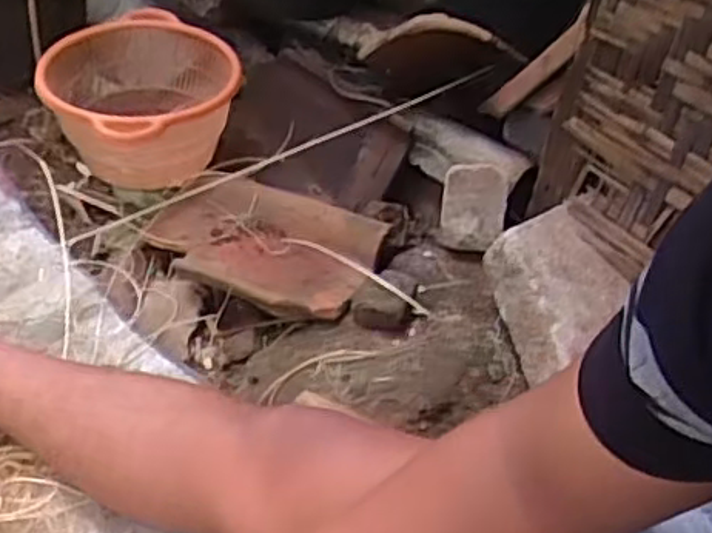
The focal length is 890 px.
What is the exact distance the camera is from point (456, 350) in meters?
0.944

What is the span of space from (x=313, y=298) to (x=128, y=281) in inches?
9.00

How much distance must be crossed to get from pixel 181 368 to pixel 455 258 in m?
0.345

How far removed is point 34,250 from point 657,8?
28.81 inches

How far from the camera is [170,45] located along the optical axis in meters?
1.206

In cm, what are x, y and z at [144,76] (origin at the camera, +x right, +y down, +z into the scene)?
(-29.2, -26.2, 123.4)

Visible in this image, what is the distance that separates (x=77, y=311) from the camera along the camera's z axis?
0.998 metres

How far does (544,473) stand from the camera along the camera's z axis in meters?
0.496

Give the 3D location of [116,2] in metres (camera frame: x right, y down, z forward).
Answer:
(-0.359, -0.396, 1.346)

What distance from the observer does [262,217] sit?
1084 mm

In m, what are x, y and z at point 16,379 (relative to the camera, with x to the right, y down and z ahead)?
(-0.314, 0.105, 0.818)

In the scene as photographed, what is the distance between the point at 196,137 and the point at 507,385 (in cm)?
47.7

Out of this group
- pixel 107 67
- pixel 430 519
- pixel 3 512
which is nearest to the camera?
pixel 430 519

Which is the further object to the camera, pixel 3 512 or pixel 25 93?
pixel 25 93

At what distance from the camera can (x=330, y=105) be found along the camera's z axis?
1185 millimetres

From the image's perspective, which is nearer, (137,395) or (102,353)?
(137,395)

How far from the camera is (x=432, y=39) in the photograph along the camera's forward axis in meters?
1.074

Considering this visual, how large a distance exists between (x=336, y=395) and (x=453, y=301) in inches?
7.68

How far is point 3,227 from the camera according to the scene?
109.4cm

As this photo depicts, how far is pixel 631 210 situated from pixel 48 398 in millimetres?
604

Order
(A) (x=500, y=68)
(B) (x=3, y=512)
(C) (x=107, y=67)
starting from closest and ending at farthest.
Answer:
(B) (x=3, y=512), (A) (x=500, y=68), (C) (x=107, y=67)

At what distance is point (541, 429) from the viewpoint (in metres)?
0.499
